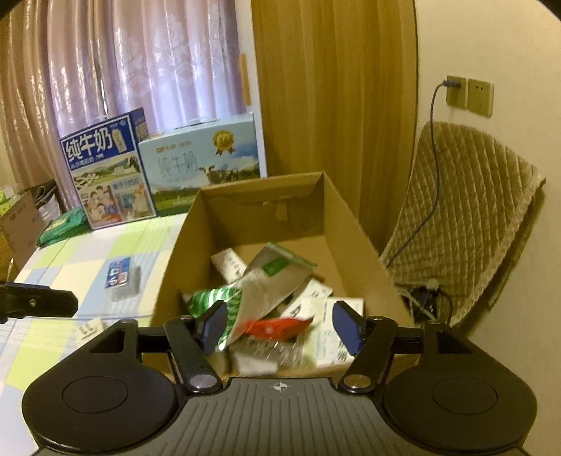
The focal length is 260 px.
**Question:** depth from camera for the green pack at (x=63, y=228)
**Answer:** Approx. 56.5 cm

**Question:** So how long's the red packet?
**Answer:** Approx. 6.5 cm

